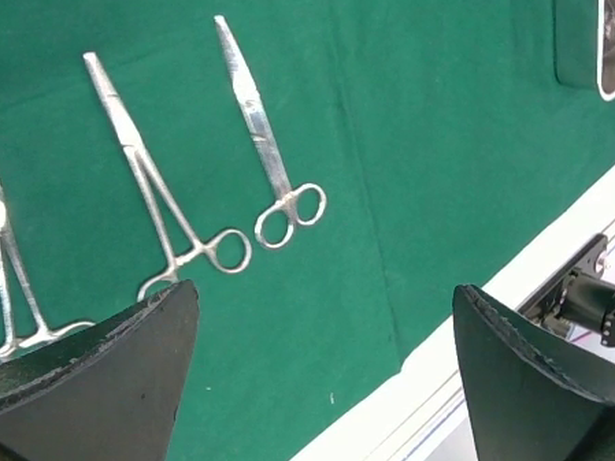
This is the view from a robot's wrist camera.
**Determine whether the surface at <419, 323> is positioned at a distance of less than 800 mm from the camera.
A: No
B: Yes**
B: Yes

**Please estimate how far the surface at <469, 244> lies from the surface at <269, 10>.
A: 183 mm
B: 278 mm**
B: 278 mm

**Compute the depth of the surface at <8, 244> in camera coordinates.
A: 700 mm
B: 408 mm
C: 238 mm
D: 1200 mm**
C: 238 mm

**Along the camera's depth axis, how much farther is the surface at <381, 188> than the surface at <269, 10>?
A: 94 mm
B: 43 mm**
A: 94 mm

